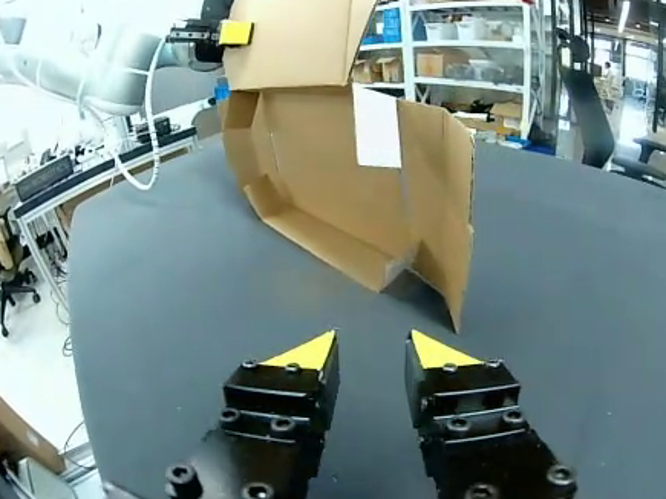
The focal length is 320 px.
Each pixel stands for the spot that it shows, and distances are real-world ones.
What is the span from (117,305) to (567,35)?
162.3 centimetres

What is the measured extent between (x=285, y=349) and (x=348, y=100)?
0.182 meters

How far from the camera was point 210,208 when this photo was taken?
425mm

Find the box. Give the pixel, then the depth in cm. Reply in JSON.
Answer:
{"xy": [343, 176], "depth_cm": 27.2}

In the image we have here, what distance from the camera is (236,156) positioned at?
1.201 feet

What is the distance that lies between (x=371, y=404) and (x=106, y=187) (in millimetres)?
1443

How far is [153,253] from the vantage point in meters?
0.341

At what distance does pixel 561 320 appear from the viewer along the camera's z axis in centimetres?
18.2

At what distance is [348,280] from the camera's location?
262 millimetres

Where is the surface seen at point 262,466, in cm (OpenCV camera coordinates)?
(-1.8, 5.0, 6.1)

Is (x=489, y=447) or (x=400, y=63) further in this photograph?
(x=400, y=63)

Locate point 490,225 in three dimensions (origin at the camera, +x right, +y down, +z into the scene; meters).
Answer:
(0.160, -0.023, 0.300)

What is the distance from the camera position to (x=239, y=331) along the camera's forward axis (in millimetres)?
228

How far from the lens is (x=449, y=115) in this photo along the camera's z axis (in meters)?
0.148

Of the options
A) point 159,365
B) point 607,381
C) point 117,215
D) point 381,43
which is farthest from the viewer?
point 381,43

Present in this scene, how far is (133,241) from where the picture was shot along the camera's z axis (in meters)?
0.375

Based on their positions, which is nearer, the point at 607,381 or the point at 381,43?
the point at 607,381

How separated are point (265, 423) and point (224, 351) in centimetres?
15.1
